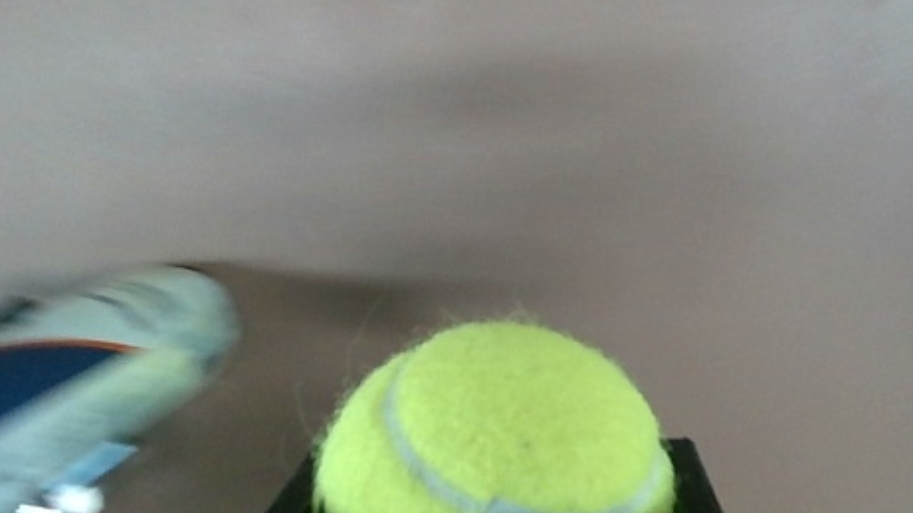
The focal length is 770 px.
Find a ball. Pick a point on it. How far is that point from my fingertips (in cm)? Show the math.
Where the fingertips would meet: pixel (502, 470), depth ≈ 16.4 cm
Ball: pixel (494, 504), depth ≈ 10.5 cm
Forward = object depth - fingertip depth = 10.5 - 16.4 = -5.9 cm
Right of the fingertips ≈ 0.3 cm
Down from the fingertips ≈ -1.7 cm
Total distance = √(forward² + right² + down²) = √((-5.9)² + 0.3² + (-1.7)²) = 6.1 cm
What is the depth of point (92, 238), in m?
0.454
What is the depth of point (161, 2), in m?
0.417
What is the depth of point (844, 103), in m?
0.363
